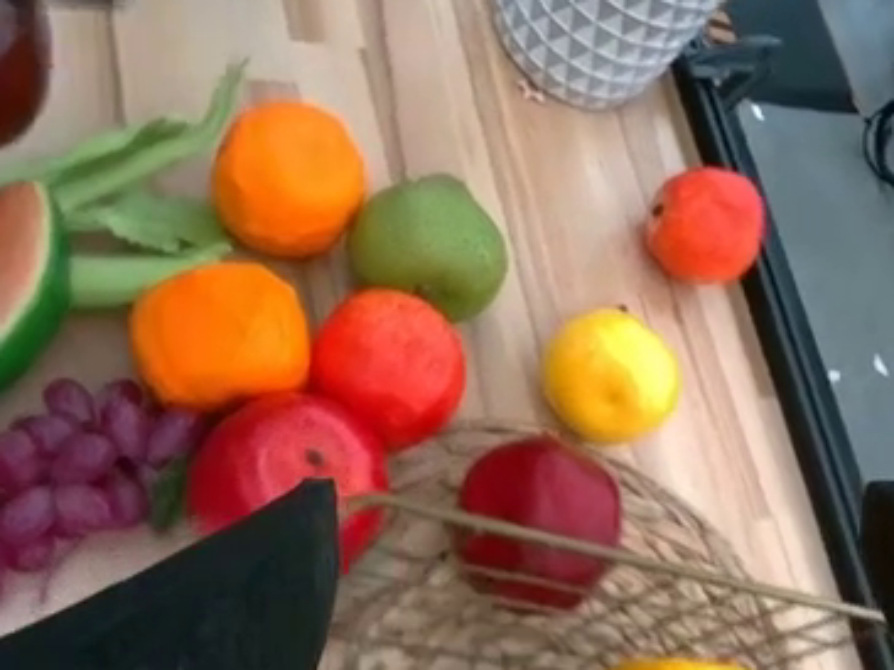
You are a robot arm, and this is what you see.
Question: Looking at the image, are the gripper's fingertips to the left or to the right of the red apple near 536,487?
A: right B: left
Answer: A

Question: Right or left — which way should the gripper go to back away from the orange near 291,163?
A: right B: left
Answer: A

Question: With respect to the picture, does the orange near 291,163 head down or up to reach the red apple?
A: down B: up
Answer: A

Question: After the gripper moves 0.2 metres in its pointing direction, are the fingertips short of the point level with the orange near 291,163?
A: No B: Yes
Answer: B

